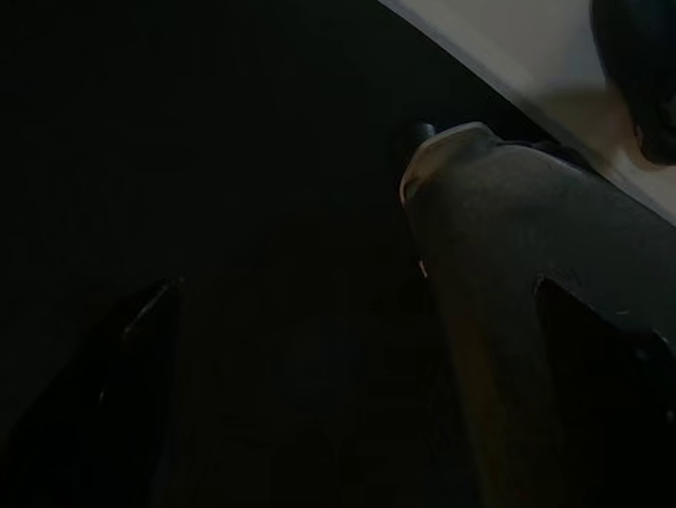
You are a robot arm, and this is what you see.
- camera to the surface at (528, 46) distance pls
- The depth is 54.9 cm.
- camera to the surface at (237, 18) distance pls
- The depth is 53.8 cm.
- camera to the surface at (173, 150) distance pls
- The depth is 57.0 cm.
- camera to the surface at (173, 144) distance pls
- The depth is 56.8 cm.
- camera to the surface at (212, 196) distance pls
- The depth is 58.2 cm.
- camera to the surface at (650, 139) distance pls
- The depth is 55.5 cm.
